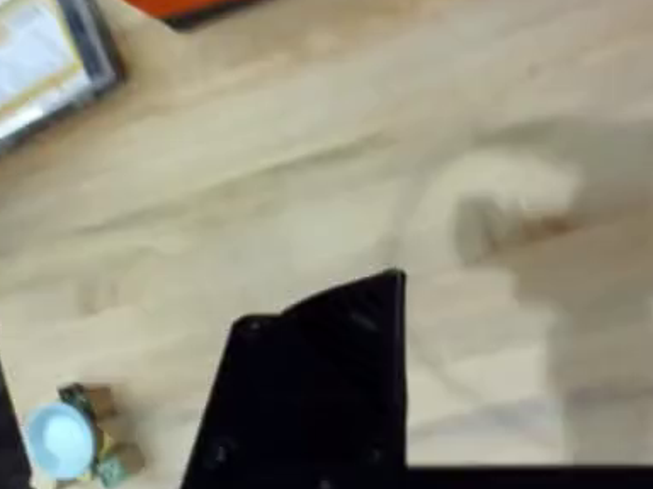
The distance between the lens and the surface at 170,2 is 59.5 centimeters.
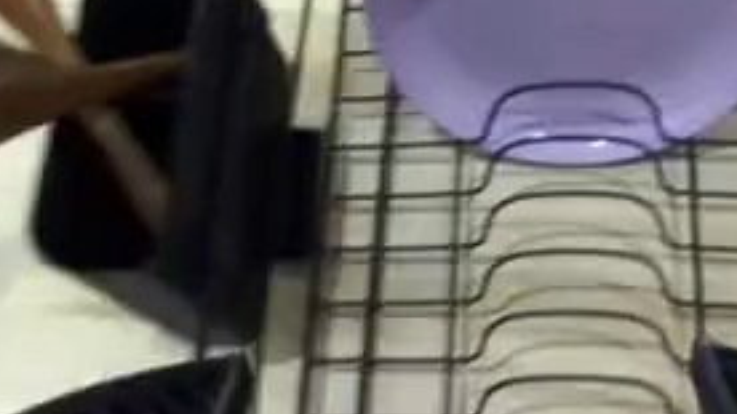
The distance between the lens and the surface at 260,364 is 45.5 centimeters.
